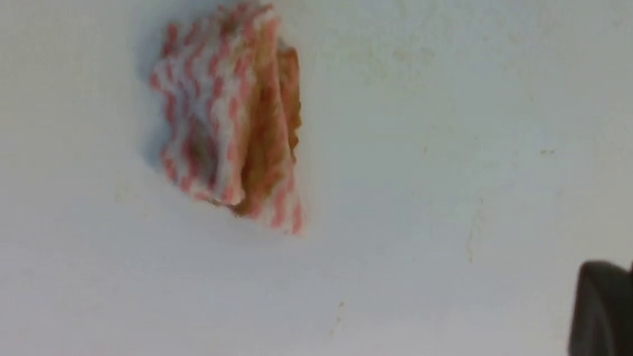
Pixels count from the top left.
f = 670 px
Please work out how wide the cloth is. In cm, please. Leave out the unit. 7.0
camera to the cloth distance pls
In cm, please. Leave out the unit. 33.5
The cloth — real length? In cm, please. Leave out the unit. 10.7
